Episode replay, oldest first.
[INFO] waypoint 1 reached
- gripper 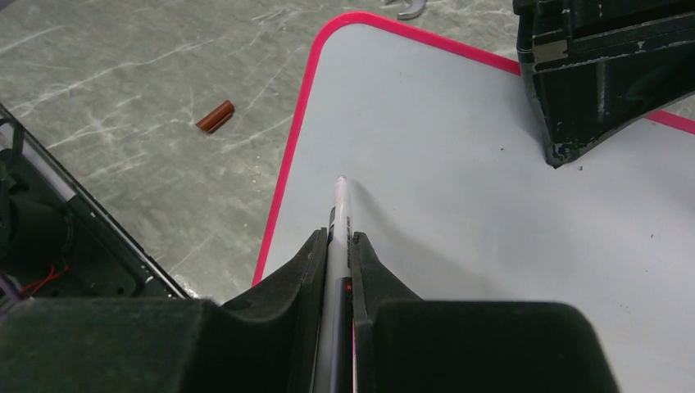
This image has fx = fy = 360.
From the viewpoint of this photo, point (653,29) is 100 mm away.
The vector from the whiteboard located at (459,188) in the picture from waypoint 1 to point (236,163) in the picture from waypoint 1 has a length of 242 mm.
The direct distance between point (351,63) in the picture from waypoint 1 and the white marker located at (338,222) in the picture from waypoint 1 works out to 92 mm.
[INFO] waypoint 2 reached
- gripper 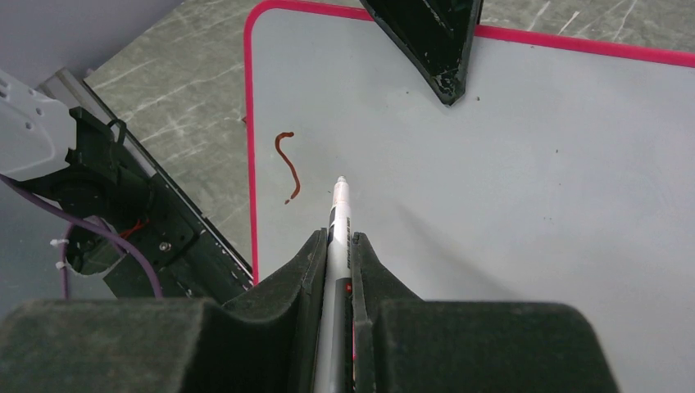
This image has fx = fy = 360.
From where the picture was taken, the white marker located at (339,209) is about 156 mm away.
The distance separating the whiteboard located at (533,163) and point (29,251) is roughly 578 mm.
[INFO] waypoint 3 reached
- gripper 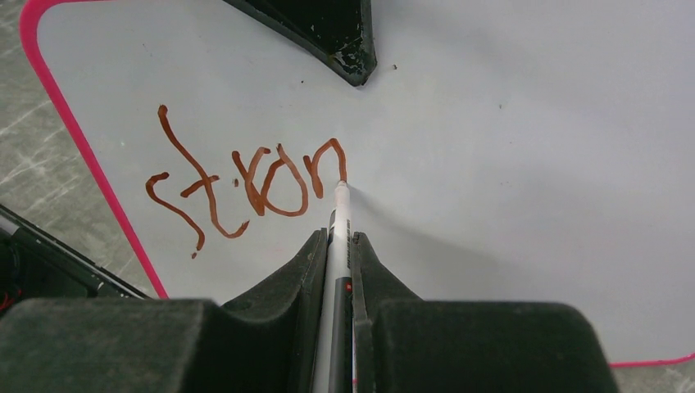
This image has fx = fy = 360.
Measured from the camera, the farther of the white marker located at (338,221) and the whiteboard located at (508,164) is the whiteboard.
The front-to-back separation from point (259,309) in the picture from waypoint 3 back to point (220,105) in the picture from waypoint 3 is 89 mm.
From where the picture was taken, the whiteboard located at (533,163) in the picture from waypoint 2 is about 208 mm away.
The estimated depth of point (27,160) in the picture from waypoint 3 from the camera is 391 mm.
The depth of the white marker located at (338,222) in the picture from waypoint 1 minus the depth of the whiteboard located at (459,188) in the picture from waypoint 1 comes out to -51 mm.
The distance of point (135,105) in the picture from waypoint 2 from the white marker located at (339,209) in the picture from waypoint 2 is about 501 mm.
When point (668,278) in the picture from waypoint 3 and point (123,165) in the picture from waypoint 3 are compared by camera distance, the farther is point (668,278) in the picture from waypoint 3.
